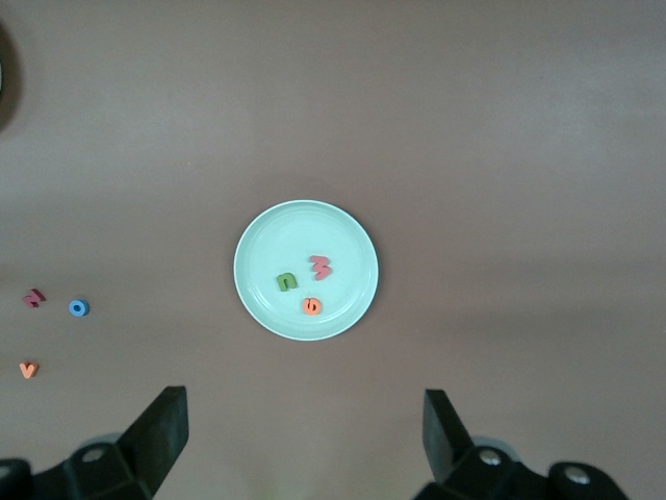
How far is it, along the gripper's heading, from the fingertips to the blue plate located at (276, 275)? Use a full sentence.
Along where the gripper points, the separation between its tips and the blue plate is 410mm.
By how much, and which way, is the blue plate off to the side of the gripper? Use a full sentence.
To line the gripper up with the blue plate, it needs to move 69mm to the left.
